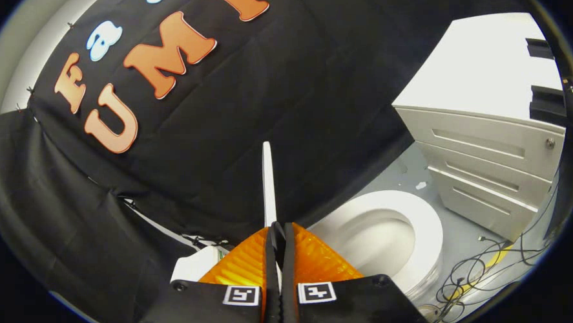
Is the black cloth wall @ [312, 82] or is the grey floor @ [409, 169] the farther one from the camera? The grey floor.
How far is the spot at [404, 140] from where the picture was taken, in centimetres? Estimated at 120 centimetres.
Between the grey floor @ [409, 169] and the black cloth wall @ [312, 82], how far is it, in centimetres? That's roughly 79 centimetres.
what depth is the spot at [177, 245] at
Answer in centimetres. It's roughly 113 centimetres from the lens.
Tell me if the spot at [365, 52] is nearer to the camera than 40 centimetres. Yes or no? no
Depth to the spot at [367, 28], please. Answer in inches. 33 inches, roughly.
